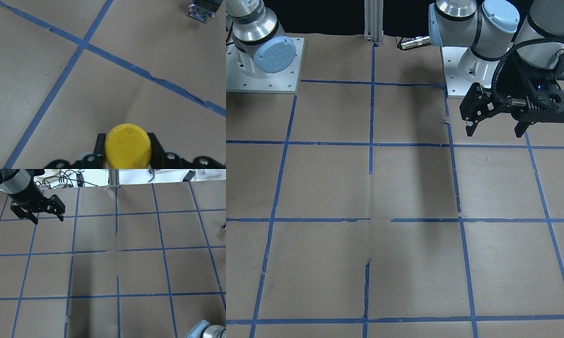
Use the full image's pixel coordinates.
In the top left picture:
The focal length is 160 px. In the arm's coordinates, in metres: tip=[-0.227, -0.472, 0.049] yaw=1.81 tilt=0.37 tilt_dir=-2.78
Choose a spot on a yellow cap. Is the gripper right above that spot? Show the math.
Yellow cap: pixel (128, 145)
Going straight down, the gripper lands at: (125, 144)
Gap right in the image: about 0.000 m
Gap up in the image: about 0.002 m
Image right, in the arm's axes = (cos(yaw), sin(yaw)) = (cos(1.81), sin(1.81)) = (-0.237, 0.972)
Image up, in the arm's axes = (-sin(yaw), cos(yaw)) = (-0.972, -0.237)
Move = gap right * image right + gap up * image up = 0.000 * (-0.237, 0.972) + 0.002 * (-0.972, -0.237) = (-0.002, 0.000) m
Target = tip + move = (-0.227, -0.472) + (-0.002, 0.000) = (-0.229, -0.472) m
Distance to move = sqrt((-0.002)^2 + 0.000^2) = 0.002 m
Lined up (within 0.02 m)? 0.002 < 0.02, so yes
